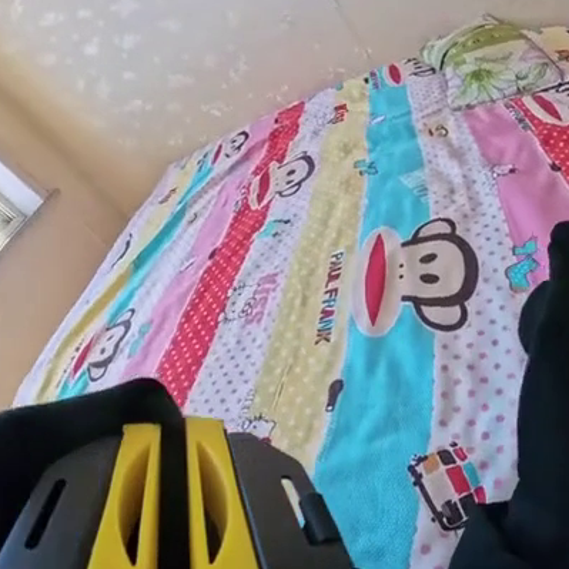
1. Is the distance from the camera to the spot at [361, 418] greater than the distance to the spot at [351, 293]? Answer yes or no.
no
2. Which one is closer up, the spot at [404, 275] or the spot at [136, 77]?
spot at [404, 275]
3. Range to the spot at [325, 150], in m?
1.230
4. Tell me if the spot at [76, 210] is nearer to the camera than 3 m. Answer yes or no.
yes
5. Could you estimate how far the spot at [418, 227] is from the camera, in m?
0.749
6. how far is it the spot at [325, 150] to the spot at [136, 77]
I need it in m.
1.252
